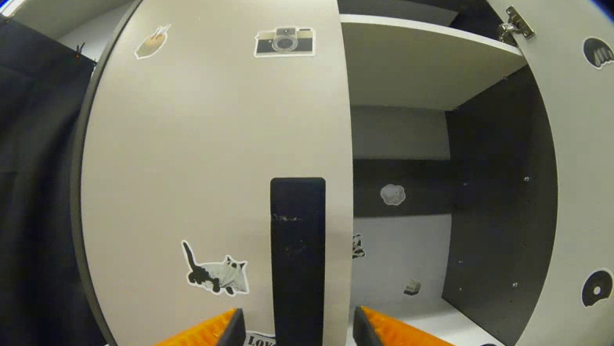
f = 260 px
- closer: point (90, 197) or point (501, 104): point (90, 197)
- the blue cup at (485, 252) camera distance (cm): blue cup not found
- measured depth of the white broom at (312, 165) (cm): not in the image
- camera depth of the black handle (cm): 12.7
